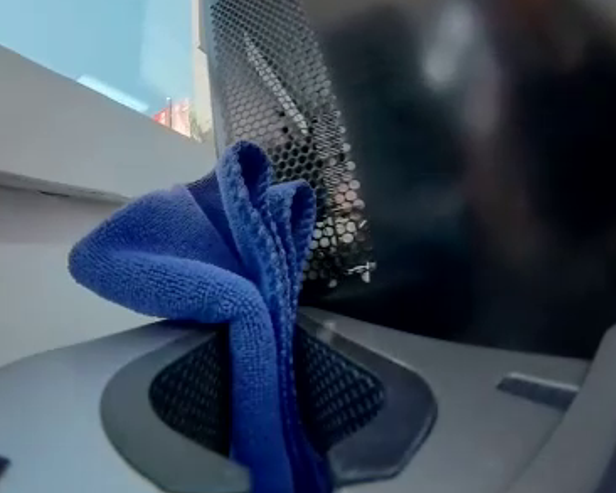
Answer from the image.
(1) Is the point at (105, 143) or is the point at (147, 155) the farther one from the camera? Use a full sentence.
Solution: Between the point at (147, 155) and the point at (105, 143), the one that lies farther from the camera is the point at (147, 155).
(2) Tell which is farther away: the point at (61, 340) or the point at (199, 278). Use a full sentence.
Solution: Out of the point at (61, 340) and the point at (199, 278), the one further from the camera is the point at (61, 340).
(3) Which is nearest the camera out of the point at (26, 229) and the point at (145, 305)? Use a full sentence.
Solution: In the depth comparison of the point at (26, 229) and the point at (145, 305), the closer one is the point at (145, 305).
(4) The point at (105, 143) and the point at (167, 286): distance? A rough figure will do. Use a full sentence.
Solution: From the point at (105, 143) to the point at (167, 286) it is 18 cm.
